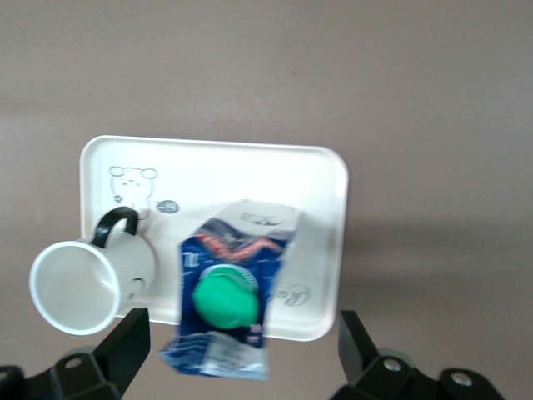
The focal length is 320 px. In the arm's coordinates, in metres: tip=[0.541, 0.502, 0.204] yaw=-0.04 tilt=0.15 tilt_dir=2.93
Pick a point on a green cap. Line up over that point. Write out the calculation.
Green cap: pixel (225, 297)
Spot straight below the gripper: (250, 311)
Gap right in the picture ≈ -0.014 m
Gap up in the picture ≈ 0.006 m
Picture right, in the arm's axes = (cos(yaw), sin(yaw)) = (cos(-0.04), sin(-0.04)) = (0.999, -0.040)
Picture up, in the arm's axes = (-sin(yaw), cos(yaw)) = (0.040, 0.999)
Move = gap right × picture right + gap up × picture up = -0.014 × (0.999, -0.040) + 0.006 × (0.040, 0.999) = (-0.014, 0.007) m
New position = tip + move = (0.541, 0.502) + (-0.014, 0.007) = (0.527, 0.509) m
Distance to move = √((-0.014)² + 0.007²) = 0.016 m
Lined up already (within 0.02 m)? 0.016 < 0.02, so yes
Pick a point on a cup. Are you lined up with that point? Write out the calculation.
Cup: pixel (84, 279)
Spot straight below the gripper: (250, 311)
Gap right in the picture ≈ -0.232 m
Gap up in the picture ≈ -0.047 m (measured parallel to the ground, though from here the point appears above the landing spot)
Picture right, in the arm's axes = (cos(yaw), sin(yaw)) = (cos(-0.04), sin(-0.04)) = (0.999, -0.040)
Picture up, in the arm's axes = (-sin(yaw), cos(yaw)) = (0.040, 0.999)
Move = gap right × picture right + gap up × picture up = -0.232 × (0.999, -0.040) + (-0.047) × (0.040, 0.999) = (-0.234, -0.038) m
New position = tip + move = (0.541, 0.502) + (-0.234, -0.038) = (0.307, 0.464) m
Distance to move = √((-0.234)² + (-0.038)²) = 0.237 m
Lined up (within 0.02 m)? 0.237 ≥ 0.02, so no
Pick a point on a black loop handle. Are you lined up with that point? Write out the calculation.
Black loop handle: pixel (121, 212)
Spot straight below the gripper: (250, 311)
Gap right in the picture ≈ -0.166 m
Gap up in the picture ≈ 0.033 m
Picture right, in the arm's axes = (cos(yaw), sin(yaw)) = (cos(-0.04), sin(-0.04)) = (0.999, -0.040)
Picture up, in the arm's axes = (-sin(yaw), cos(yaw)) = (0.040, 0.999)
Move = gap right × picture right + gap up × picture up = -0.166 × (0.999, -0.040) + 0.033 × (0.040, 0.999) = (-0.165, 0.040) m
New position = tip + move = (0.541, 0.502) + (-0.165, 0.040) = (0.376, 0.542) m
Distance to move = √((-0.165)² + 0.040²) = 0.170 m
Lined up (within 0.02 m)? 0.170 ≥ 0.02, so no
